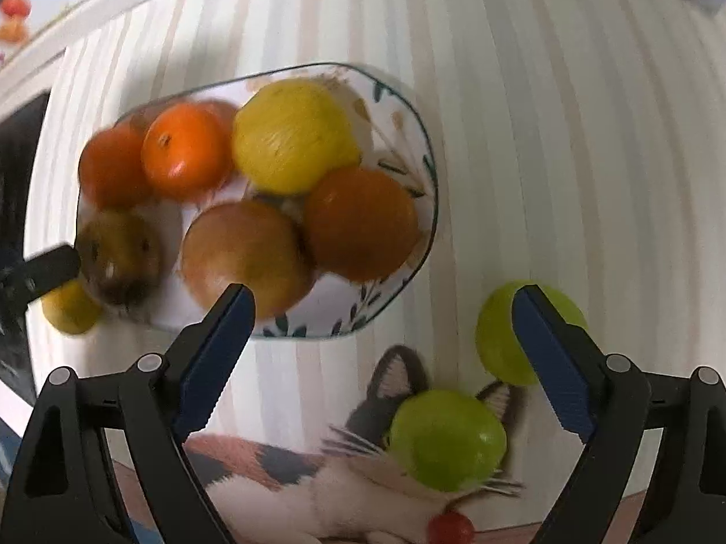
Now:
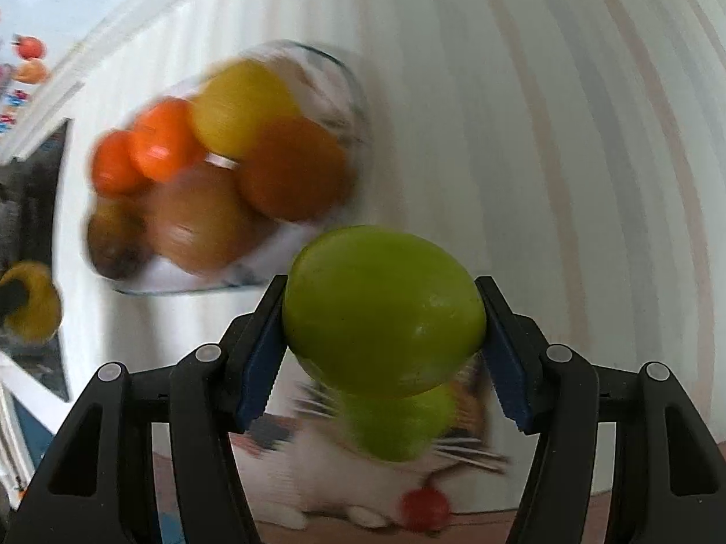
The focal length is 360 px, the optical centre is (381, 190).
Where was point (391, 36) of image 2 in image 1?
[448, 73]
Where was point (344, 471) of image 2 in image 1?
[368, 501]
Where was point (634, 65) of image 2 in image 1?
[667, 142]
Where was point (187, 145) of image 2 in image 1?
[213, 163]
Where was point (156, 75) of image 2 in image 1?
[160, 60]
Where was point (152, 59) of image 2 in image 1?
[156, 40]
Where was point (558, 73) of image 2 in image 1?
[605, 143]
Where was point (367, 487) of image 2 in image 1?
[389, 515]
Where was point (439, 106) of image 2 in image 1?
[495, 159]
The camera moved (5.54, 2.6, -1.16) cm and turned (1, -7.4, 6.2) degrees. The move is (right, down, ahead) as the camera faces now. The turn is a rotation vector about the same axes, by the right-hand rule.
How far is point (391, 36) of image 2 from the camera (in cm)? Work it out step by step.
Same point in image 1: (448, 73)
Lens distortion: too large to triangulate
Estimated depth ~ 22.1 cm
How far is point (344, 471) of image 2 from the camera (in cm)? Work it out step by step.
Same point in image 1: (368, 501)
Lens distortion: too large to triangulate
Estimated depth ~ 16.6 cm
